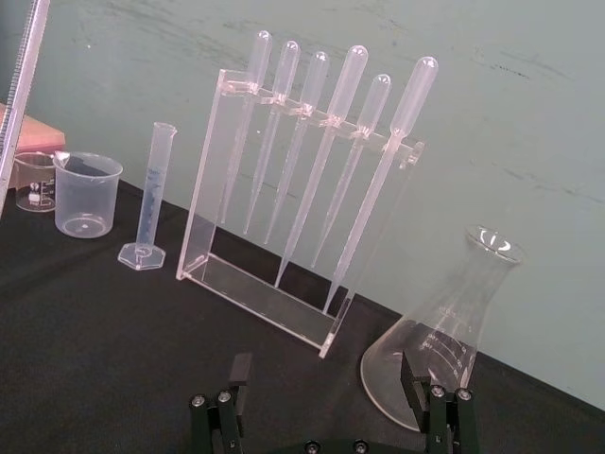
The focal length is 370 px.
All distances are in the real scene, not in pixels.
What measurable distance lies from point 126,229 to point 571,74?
585 millimetres

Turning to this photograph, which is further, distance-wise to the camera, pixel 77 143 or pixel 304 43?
pixel 77 143

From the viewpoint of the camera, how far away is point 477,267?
0.791 ft

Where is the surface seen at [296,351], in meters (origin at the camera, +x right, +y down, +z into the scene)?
(-0.008, 0.100, 0.315)

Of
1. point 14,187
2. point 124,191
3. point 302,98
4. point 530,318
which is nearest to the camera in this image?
point 302,98

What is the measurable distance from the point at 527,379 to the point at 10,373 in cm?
44.8

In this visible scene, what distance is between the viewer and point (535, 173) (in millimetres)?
535

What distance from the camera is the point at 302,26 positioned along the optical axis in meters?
0.592

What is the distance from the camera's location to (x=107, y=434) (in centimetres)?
21.1

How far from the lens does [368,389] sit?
11.57 inches

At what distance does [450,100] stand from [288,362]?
452 millimetres

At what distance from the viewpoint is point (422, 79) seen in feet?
0.777

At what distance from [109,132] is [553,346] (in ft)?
3.074

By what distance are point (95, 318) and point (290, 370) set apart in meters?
0.154

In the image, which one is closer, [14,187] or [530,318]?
[14,187]

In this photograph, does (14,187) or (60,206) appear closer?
(60,206)

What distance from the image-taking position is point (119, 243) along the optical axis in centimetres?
36.5

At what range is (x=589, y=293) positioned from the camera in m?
0.553

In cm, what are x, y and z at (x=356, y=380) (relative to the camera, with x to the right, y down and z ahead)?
(4.2, 12.2, 30.7)

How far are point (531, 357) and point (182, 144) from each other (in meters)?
0.742

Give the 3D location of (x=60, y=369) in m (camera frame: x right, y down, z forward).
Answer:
(-0.157, 0.087, 0.235)

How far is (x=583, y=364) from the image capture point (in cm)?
58.6

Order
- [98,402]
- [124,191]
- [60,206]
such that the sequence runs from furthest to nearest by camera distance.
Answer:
1. [124,191]
2. [60,206]
3. [98,402]
